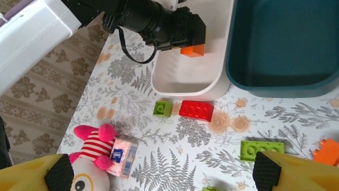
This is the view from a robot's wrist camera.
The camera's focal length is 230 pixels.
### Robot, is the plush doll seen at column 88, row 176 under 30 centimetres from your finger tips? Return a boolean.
false

